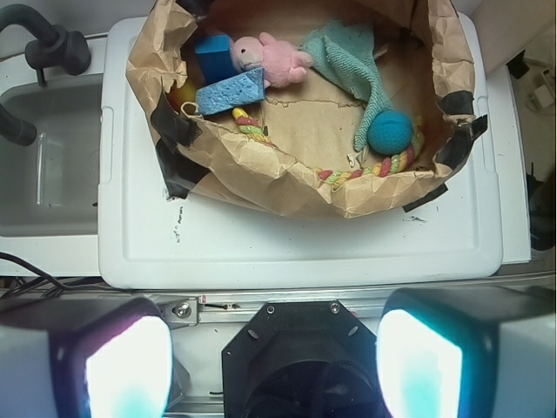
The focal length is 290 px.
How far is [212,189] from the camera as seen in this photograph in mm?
267

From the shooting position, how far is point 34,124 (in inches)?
14.17

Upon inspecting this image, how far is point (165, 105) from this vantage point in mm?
199

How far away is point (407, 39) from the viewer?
28.6 centimetres

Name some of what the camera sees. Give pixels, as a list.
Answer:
- sink (43,165)

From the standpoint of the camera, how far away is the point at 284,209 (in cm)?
21.4

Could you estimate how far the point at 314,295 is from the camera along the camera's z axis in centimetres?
30.9

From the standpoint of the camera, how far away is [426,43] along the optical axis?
0.247m
